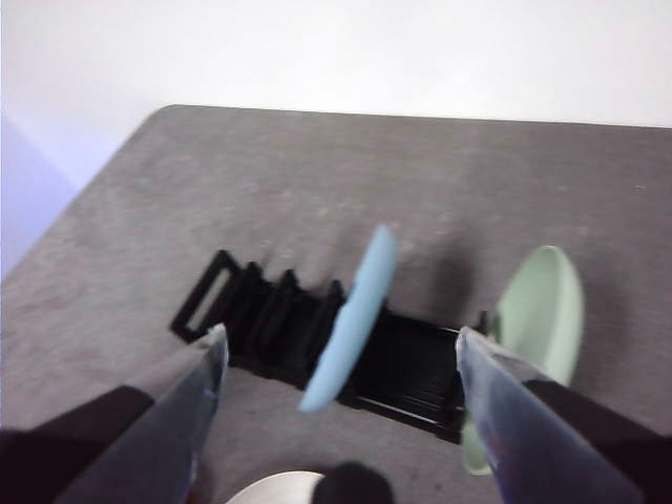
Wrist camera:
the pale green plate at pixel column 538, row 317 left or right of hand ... right
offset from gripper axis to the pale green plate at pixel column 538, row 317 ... 17.5 centimeters to the right; 13.9 centimeters down
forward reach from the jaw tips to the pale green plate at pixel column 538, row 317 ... 26.1 centimeters
